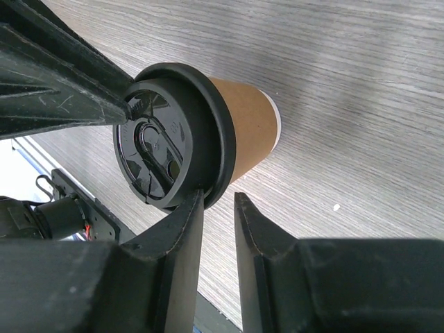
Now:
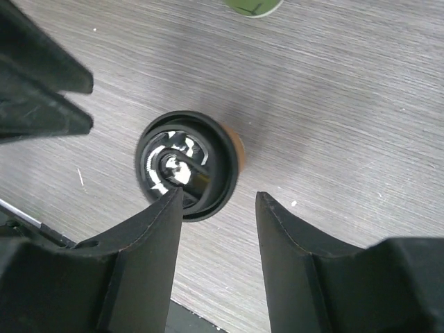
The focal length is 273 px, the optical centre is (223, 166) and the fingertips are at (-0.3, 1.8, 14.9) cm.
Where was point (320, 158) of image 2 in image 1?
[378, 144]
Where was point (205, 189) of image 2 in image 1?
[176, 180]
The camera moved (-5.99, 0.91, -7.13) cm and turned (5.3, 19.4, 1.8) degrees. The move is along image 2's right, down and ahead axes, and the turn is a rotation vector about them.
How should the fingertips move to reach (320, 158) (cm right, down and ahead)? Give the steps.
Same point in image 1: (378, 144)
Lens distortion: small
Without the rotation = (378, 144) rotated by (-5.3, -19.4, -1.8) degrees = (271, 168)
Disparity in x = 271 - 320 = -49 px
Pixels from centre = 271 - 223 = 48 px
Depth = (focal length * move right - pixels from centre * move ahead) / disparity = (273 * (-5.99) - 48 * (-7.13)) / (-49) = (-1635.27 - (-342.24)) / (-49) = -1293.03 / (-49) = 26.4 cm
Right of the camera = (x - centre x) * depth / focal length = (320 - 223) * 26.4 / 273 = 9.4 cm
Down from the camera = (y - centre y) * depth / focal length = (158 - 166) * 26.4 / 273 = -0.8 cm
Offset = (right, down, depth) - fingertips = (9.4, -0.8, 26.4) - (-0.3, 1.8, 14.9) = (9.7, -2.6, 11.5) cm
Is that point where the fingertips would close? no
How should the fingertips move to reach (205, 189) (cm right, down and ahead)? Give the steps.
Same point in image 1: (176, 180)
Lens distortion: small
Without the rotation = (176, 180) rotated by (-5.3, -19.4, -1.8) degrees = (70, 213)
Disparity in x = 70 - 205 = -135 px
Pixels from centre = 70 - 223 = -153 px
Depth = (focal length * move right - pixels from centre * move ahead) / disparity = (273 * (-5.99) - (-153) * (-7.13)) / (-135) = (-1635.27 - 1090.89) / (-135) = -2726.16 / (-135) = 20.2 cm
Right of the camera = (x - centre x) * depth / focal length = (205 - 223) * 20.2 / 273 = -1.3 cm
Down from the camera = (y - centre y) * depth / focal length = (189 - 166) * 20.2 / 273 = 1.7 cm
Offset = (right, down, depth) - fingertips = (-1.3, 1.7, 20.2) - (-0.3, 1.8, 14.9) = (-1.0, -0.1, 5.3) cm
Is that point where the fingertips would close? no
